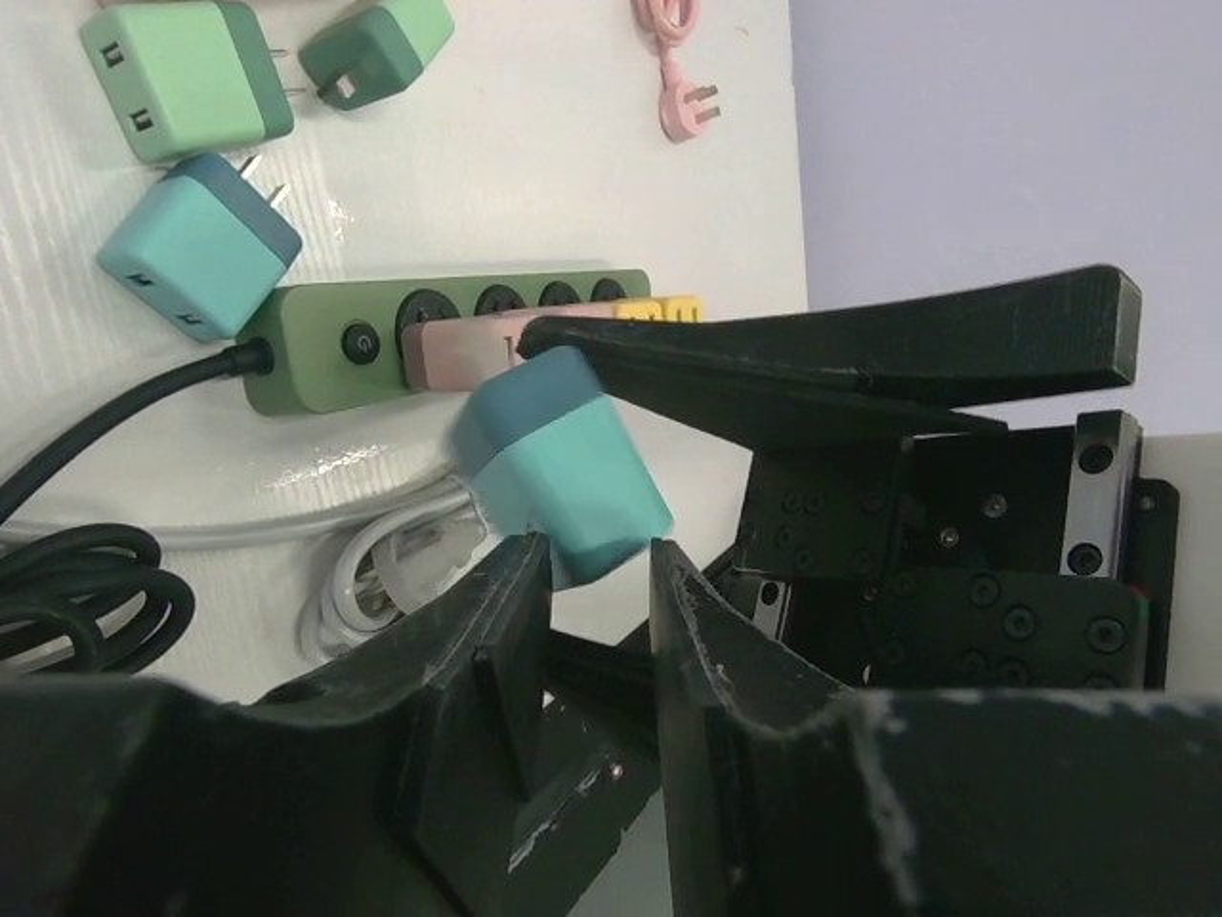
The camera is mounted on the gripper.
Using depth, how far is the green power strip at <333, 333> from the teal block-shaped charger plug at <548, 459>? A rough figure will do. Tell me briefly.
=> Looks like 6 in.
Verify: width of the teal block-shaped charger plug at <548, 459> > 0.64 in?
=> Yep.
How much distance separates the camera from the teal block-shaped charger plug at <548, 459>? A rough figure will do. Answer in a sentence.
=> It's 6 in away.
